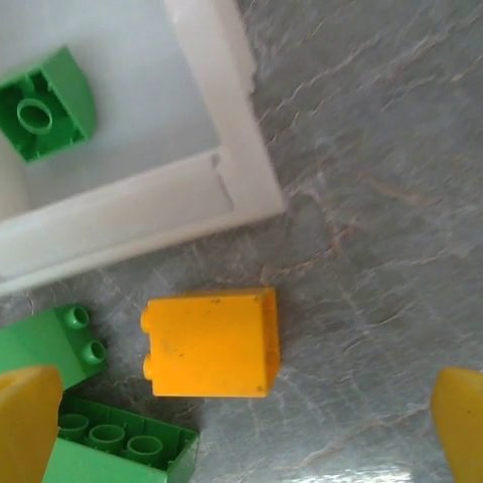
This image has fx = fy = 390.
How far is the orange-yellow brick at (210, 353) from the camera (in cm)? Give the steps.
True size ~ 3.3 cm
Opposite edges: (208, 291), (213, 396)
Size in pixels = sqrt((213 - 208)**2 + (396 - 291)**2) = 105 px
Distance from the camera = focal length * true size / size in pixels = 390 * 3.3 / 105 = 12.3 cm
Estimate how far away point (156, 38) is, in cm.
16.5
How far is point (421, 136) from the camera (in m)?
0.145
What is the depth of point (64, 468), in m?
0.135
